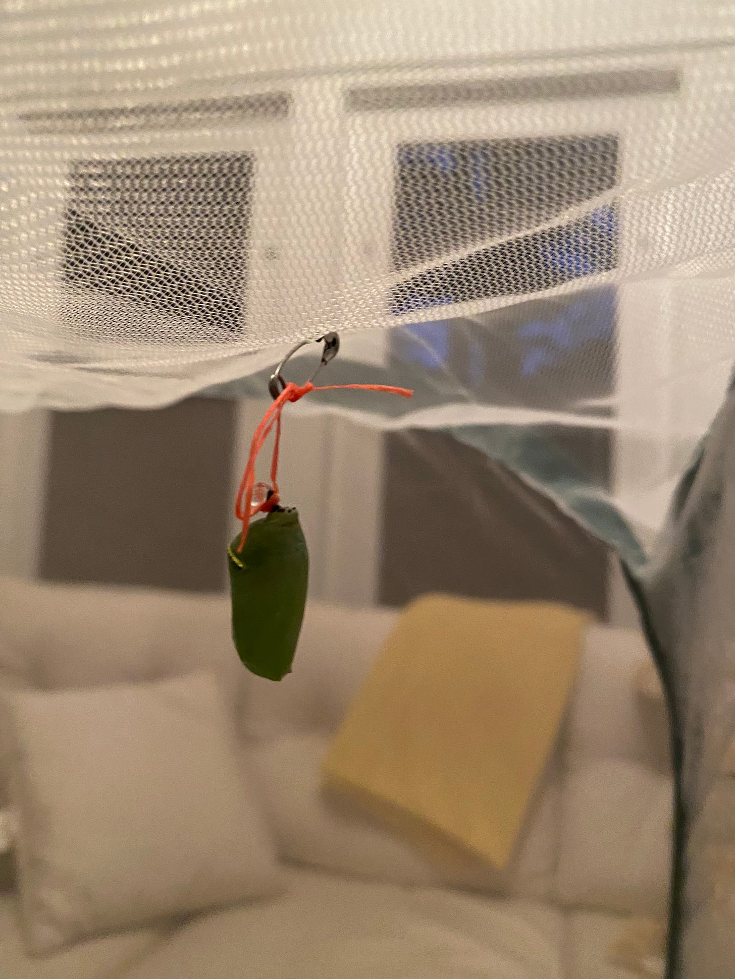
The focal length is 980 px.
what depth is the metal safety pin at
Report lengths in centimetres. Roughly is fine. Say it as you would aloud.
Fifteen centimetres
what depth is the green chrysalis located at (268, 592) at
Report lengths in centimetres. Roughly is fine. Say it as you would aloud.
Fifteen centimetres
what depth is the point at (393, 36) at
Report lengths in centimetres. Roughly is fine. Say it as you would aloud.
Eleven centimetres
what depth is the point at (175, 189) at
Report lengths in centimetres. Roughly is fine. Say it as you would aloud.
Twelve centimetres
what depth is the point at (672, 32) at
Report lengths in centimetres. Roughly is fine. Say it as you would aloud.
Eleven centimetres
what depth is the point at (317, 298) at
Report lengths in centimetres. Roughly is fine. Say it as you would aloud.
Thirteen centimetres
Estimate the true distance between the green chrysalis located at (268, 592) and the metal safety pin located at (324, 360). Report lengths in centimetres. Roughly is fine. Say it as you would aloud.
Four centimetres
